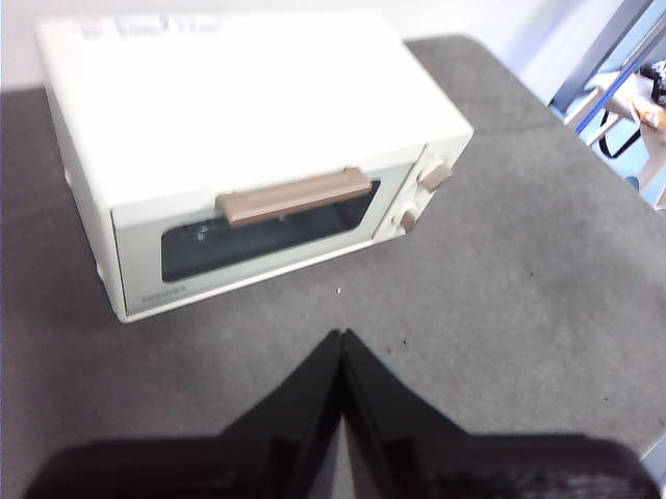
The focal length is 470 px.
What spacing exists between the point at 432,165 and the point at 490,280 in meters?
0.233

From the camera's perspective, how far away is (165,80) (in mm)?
398

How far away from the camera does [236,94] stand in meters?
0.413

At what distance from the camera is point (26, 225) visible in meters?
0.506

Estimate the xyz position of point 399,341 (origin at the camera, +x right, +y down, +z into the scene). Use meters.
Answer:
(0.069, 0.108, 0.555)

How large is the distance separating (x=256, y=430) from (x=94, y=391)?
0.424 meters

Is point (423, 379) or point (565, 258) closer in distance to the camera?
point (423, 379)

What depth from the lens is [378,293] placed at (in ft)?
1.916

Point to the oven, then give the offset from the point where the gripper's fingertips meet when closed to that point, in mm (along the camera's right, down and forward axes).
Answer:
[260, 156], offset (-65, -105, 258)

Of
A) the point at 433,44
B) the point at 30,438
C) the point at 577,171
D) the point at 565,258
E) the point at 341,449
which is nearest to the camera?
the point at 30,438

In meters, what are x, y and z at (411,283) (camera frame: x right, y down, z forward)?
(0.091, 0.043, 0.608)

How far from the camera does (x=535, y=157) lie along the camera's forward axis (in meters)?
0.846

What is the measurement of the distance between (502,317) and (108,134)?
19.61 inches

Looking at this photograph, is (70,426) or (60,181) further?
(60,181)

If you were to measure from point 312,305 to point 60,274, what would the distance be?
10.41 inches

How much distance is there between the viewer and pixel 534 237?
72.6 centimetres

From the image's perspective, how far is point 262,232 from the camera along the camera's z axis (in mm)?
452

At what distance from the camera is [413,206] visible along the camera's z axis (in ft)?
1.809
